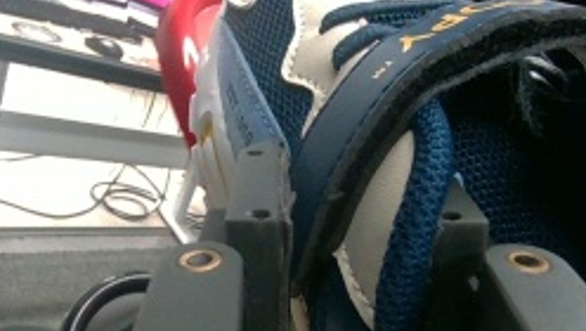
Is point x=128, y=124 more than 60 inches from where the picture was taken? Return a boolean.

true

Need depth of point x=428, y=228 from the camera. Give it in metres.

Roughly 0.081 metres from the viewpoint.

